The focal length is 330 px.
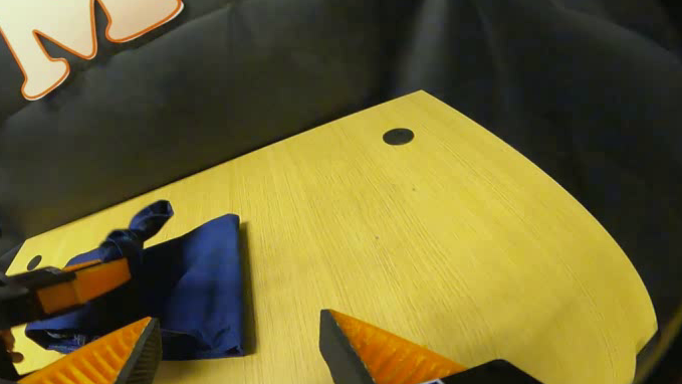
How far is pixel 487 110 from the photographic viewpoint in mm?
771

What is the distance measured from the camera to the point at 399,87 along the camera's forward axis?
0.70 meters

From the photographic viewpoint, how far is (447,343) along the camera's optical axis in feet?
0.94

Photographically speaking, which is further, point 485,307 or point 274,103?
point 274,103

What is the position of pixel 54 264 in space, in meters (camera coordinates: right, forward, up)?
(-0.580, 0.461, -0.188)

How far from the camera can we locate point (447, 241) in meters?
0.39

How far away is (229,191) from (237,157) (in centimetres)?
11.5

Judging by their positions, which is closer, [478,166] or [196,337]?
[196,337]

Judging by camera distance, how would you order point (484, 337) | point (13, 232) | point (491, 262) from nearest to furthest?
1. point (484, 337)
2. point (491, 262)
3. point (13, 232)

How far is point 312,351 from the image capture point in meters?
0.30

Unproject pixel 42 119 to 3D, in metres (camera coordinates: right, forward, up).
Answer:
(-0.574, 0.418, 0.170)

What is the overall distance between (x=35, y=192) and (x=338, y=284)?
704 millimetres

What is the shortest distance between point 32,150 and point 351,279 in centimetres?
68.6

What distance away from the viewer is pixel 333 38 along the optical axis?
1.843ft

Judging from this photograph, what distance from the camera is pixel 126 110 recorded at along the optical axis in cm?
48.7

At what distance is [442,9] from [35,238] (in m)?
1.22

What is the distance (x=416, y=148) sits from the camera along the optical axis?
556mm

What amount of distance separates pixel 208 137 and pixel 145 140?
13.0 cm

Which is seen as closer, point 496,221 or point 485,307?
point 485,307

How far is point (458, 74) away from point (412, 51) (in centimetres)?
13.9

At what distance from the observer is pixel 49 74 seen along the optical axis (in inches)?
14.99

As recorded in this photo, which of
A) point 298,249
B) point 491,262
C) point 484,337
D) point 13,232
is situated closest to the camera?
point 484,337

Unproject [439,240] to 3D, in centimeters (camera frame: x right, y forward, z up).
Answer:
(12.8, 39.4, -6.8)
